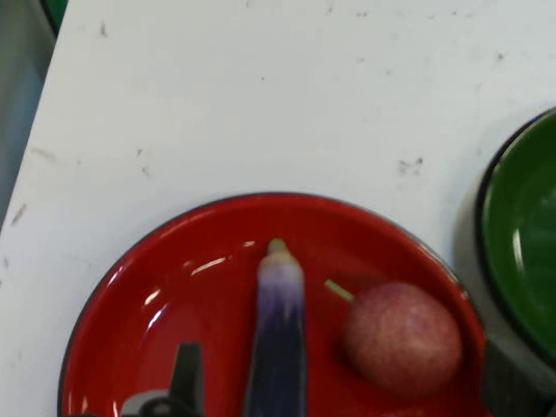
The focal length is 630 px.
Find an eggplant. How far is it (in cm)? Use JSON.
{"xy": [275, 405], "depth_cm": 33.8}
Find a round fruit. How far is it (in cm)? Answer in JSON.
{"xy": [402, 340], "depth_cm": 33.1}
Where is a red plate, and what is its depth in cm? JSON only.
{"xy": [183, 286], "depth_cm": 41.4}
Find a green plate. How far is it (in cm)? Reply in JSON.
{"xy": [515, 217], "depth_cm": 40.9}
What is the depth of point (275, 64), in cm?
50.1
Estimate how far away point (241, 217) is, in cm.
40.8
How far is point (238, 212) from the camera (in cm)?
40.5
